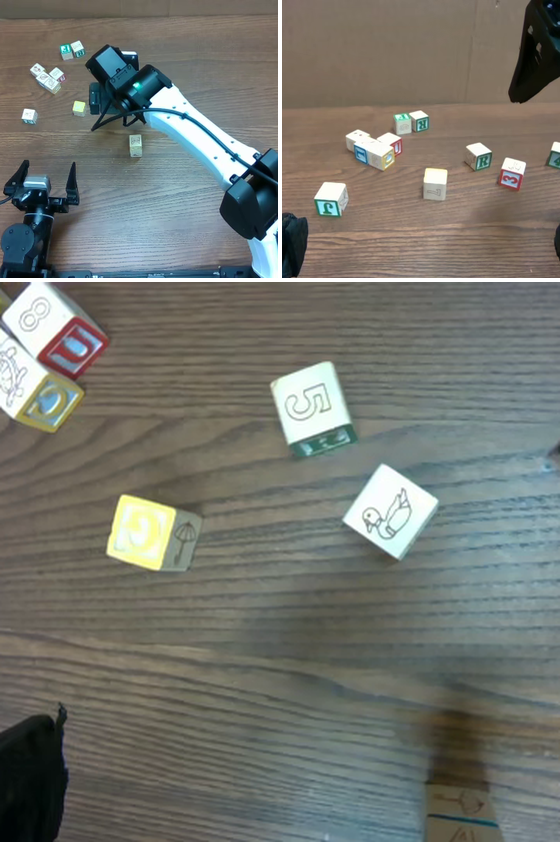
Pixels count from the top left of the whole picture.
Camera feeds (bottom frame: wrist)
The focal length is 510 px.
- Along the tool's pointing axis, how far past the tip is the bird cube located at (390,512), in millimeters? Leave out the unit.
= 133
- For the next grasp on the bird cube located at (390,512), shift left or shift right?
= right
